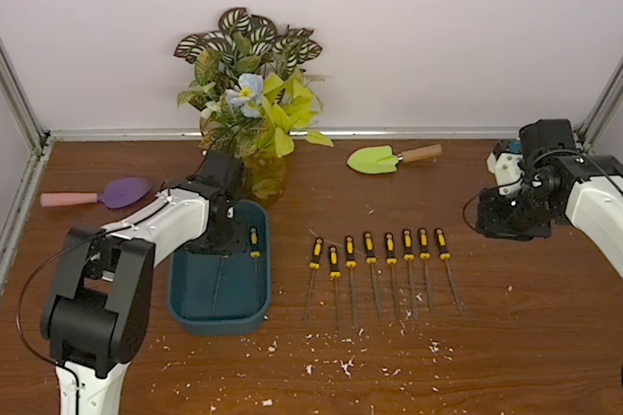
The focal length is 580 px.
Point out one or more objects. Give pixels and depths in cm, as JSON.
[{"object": "yellow black needle file", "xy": [319, 243], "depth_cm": 105.1}, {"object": "green trowel wooden handle", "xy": [380, 159], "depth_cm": 119.0}]
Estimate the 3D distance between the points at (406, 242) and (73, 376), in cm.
64.1
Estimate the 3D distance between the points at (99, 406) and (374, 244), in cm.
58.4
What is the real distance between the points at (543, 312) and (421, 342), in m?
0.22
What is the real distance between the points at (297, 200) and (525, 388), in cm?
50.8
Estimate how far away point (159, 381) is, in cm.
90.2
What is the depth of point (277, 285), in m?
1.01
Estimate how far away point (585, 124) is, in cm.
125.0
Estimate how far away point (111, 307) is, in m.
0.57
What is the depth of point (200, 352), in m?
0.94
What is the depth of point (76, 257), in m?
0.59
